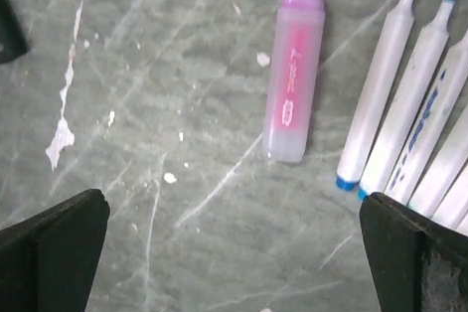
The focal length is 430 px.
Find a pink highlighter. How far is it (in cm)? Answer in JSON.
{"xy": [299, 28], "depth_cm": 21.1}
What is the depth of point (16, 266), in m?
0.092
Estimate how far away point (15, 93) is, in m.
0.288
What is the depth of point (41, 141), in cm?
29.3
